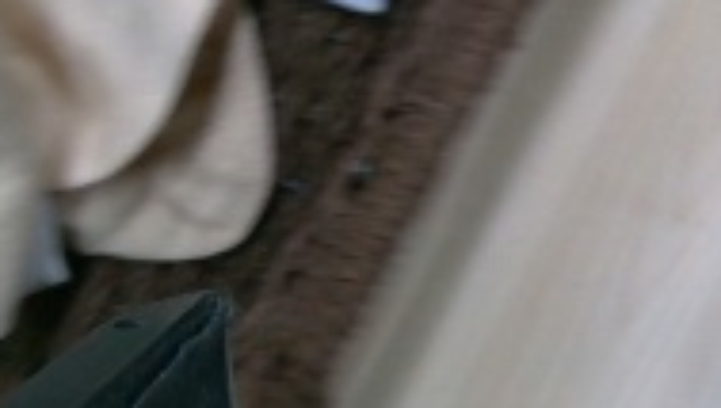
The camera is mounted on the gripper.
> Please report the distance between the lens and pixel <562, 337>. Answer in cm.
Its depth is about 25 centimeters.
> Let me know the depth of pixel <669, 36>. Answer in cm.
Its depth is about 27 centimeters.
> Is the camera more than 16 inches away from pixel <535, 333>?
no
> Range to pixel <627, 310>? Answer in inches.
It's about 10 inches away.
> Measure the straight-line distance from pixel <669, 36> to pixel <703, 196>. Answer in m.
roughly 0.06 meters
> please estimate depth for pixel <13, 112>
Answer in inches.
I'd say 8 inches.
